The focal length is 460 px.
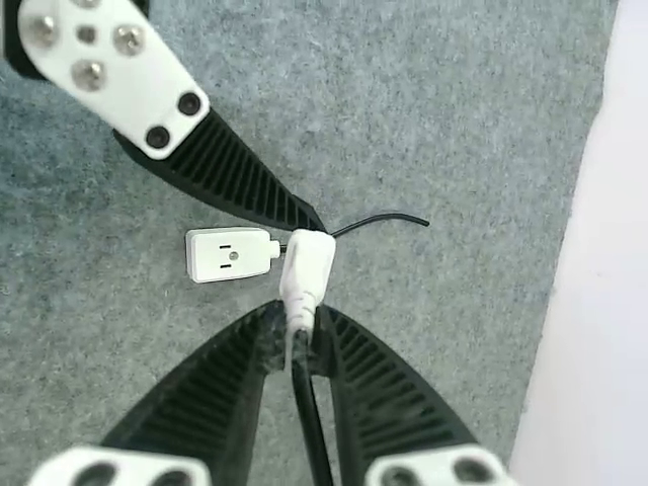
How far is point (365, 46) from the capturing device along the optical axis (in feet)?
1.034

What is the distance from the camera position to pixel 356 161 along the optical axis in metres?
0.328

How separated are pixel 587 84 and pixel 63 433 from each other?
50.0cm

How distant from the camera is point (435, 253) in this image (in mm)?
378

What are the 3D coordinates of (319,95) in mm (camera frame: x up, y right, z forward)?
(99, -10, 306)

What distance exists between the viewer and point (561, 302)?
17.87 inches

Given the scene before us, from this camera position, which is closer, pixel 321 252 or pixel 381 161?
pixel 321 252

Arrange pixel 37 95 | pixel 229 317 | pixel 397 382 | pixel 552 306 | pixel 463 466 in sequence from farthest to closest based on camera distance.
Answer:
pixel 552 306
pixel 229 317
pixel 37 95
pixel 397 382
pixel 463 466

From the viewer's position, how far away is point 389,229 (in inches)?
13.85

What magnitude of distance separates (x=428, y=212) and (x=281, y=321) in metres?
0.264

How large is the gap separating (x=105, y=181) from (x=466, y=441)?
9.48 inches

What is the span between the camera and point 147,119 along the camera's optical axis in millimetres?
98

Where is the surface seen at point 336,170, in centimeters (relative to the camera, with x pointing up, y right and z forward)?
(5.1, 0.1, 32.2)

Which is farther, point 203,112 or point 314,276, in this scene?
point 314,276

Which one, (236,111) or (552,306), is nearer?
(236,111)

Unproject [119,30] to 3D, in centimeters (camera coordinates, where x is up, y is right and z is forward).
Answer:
(4.0, -4.1, 8.7)

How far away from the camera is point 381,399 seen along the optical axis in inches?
3.67

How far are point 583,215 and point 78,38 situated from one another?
461mm

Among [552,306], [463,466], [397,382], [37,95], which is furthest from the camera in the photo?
[552,306]

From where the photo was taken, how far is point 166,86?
3.81 inches

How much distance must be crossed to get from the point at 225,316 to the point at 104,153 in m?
0.122

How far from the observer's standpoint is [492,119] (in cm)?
38.1

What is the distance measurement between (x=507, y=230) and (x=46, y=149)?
0.355m
